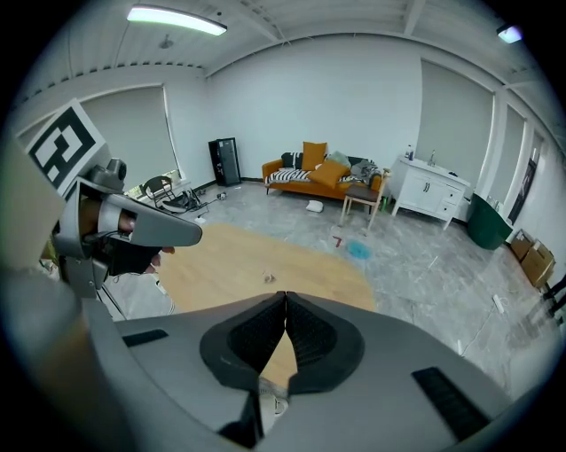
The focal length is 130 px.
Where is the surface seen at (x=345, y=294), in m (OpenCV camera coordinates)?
(0.214, 0.236, 0.403)

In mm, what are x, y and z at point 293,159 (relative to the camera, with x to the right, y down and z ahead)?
(178, -1177, 2236)

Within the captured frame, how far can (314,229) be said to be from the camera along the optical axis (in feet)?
4.657

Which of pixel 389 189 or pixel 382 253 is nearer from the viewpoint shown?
pixel 382 253

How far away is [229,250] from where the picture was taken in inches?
24.05

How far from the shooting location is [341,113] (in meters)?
1.550

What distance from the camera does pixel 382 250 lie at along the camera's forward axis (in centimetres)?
110.2

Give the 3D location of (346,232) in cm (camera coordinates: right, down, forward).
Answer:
(68.0, 7.1, 135.0)

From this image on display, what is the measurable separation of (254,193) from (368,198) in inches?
73.14

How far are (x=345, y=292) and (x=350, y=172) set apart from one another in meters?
1.864

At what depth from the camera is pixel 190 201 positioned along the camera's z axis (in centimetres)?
197.7

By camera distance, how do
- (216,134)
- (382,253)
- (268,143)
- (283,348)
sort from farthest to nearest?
(216,134) → (268,143) → (382,253) → (283,348)

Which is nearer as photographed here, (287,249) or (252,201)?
(287,249)

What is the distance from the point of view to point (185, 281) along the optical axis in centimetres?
46.7

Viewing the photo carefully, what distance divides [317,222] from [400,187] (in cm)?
126.2

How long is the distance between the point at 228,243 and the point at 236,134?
2.843m

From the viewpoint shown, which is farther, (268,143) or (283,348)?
(268,143)

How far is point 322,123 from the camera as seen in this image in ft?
5.789

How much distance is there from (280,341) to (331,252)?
0.958 meters

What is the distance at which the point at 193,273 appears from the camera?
503 millimetres

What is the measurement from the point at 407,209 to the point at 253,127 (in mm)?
3159

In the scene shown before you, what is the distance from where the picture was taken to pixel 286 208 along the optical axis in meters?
1.839

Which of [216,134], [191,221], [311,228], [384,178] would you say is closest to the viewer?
[384,178]
